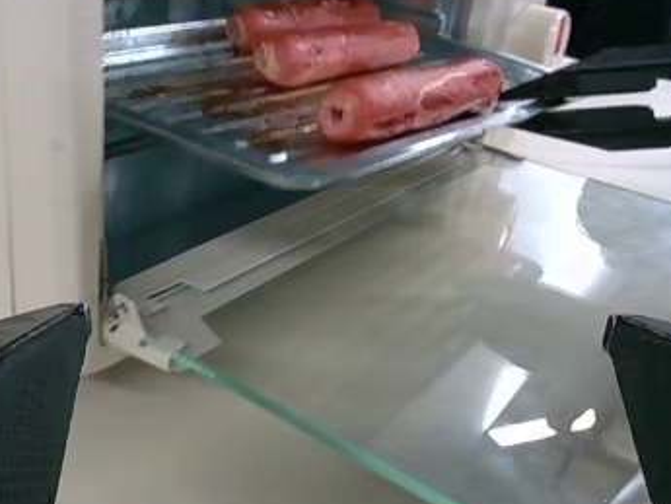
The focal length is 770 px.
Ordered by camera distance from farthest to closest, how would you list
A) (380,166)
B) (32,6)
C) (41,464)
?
(380,166), (32,6), (41,464)

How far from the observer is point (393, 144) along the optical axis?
0.265 metres

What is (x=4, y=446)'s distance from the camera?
0.070m

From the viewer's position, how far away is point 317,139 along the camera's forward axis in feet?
0.825

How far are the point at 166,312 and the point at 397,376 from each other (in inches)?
3.95

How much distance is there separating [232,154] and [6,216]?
0.065 meters

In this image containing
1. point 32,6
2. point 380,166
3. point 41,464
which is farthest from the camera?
point 380,166

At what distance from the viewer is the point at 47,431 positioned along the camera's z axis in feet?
0.270

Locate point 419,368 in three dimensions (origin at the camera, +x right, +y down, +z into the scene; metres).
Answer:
(0.030, 0.043, 0.282)

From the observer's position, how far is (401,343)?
29.7 centimetres

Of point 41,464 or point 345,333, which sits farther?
point 345,333

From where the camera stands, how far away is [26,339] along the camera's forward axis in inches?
3.11

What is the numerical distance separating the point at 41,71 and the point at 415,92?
140 millimetres

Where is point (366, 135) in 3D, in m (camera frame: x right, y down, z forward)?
(0.010, -0.039, 0.258)

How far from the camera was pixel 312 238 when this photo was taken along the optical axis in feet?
0.901

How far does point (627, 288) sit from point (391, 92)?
0.158 metres

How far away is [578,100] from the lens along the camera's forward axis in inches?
15.04

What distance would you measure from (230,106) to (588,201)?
10.41 inches

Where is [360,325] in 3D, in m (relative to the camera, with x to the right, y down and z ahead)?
(0.010, 0.029, 0.303)

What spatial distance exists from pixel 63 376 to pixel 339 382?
184 mm

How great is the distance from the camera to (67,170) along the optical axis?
188mm

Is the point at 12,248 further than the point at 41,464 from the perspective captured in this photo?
Yes
